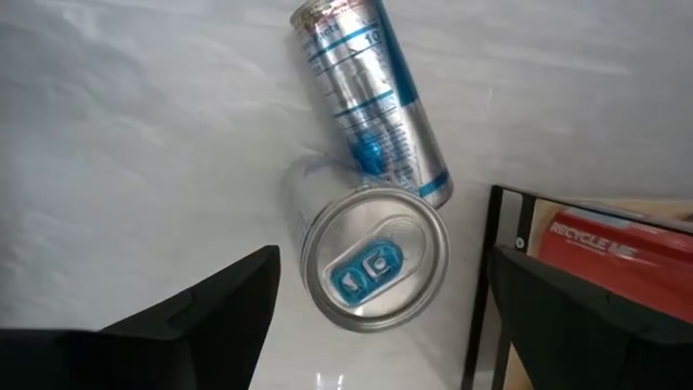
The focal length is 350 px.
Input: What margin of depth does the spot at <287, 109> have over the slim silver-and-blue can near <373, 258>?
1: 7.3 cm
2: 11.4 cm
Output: 2
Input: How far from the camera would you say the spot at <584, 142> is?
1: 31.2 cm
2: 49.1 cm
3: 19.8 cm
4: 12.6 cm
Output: 1
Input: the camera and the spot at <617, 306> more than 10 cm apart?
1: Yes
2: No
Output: 2
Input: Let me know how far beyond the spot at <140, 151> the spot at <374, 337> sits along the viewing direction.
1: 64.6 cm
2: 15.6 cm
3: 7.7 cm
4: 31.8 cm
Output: 3
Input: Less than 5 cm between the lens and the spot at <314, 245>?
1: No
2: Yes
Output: 1
